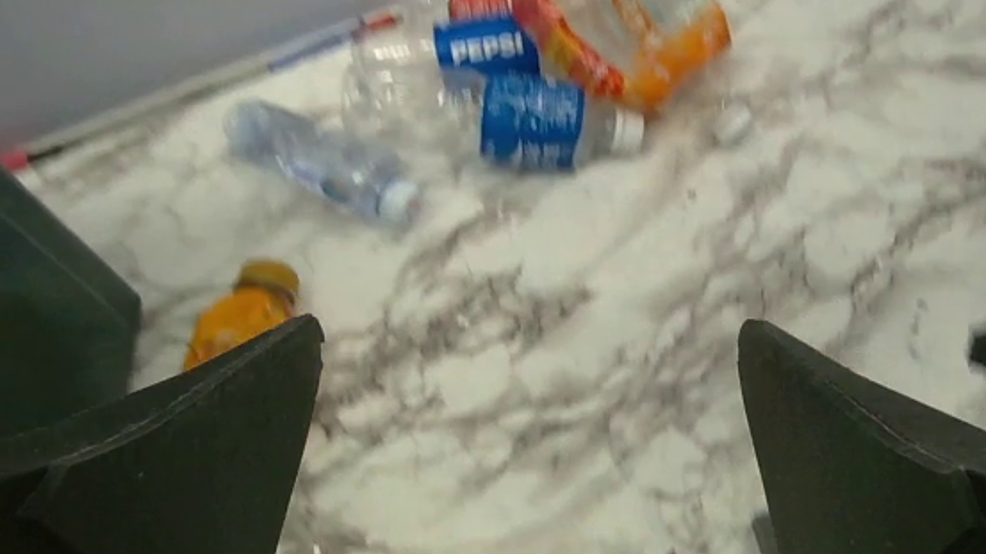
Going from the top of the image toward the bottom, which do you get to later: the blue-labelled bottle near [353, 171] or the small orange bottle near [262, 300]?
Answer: the small orange bottle
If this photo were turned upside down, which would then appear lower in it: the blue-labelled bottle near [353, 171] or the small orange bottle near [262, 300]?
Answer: the blue-labelled bottle
